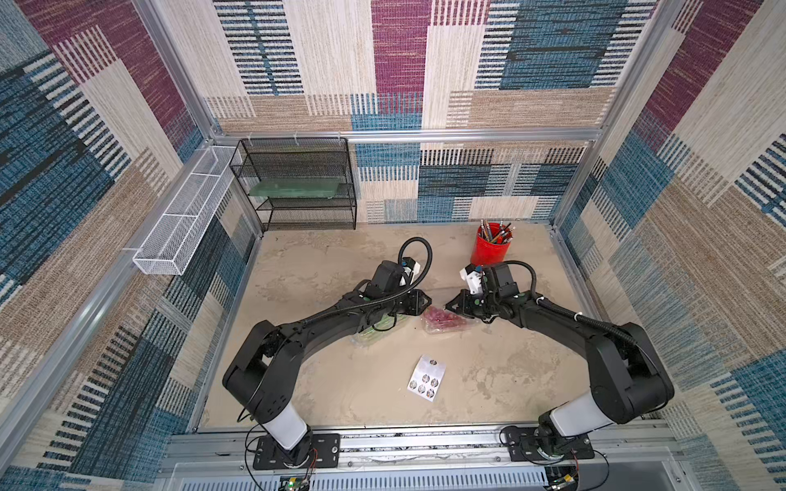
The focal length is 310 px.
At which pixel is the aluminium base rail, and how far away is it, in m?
(450, 460), 0.741 m
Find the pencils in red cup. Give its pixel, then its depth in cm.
(504, 235), 98.5 cm
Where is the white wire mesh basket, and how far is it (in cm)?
(165, 253), 70.4 cm
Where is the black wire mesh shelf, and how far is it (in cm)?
(305, 185), 100.3 cm
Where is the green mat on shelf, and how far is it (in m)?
(270, 188), 0.993 m
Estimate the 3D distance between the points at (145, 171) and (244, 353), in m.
0.538
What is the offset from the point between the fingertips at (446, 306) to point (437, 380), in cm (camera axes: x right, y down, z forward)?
-3.7, 18.7, -6.9
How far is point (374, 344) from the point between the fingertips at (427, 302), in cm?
21.0
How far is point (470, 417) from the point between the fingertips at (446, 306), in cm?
29.0
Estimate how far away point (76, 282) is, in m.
0.552
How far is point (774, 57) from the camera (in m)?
0.536
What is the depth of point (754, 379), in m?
0.582
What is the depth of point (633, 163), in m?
0.863
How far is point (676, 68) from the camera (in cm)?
72.7
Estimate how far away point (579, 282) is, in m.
1.106
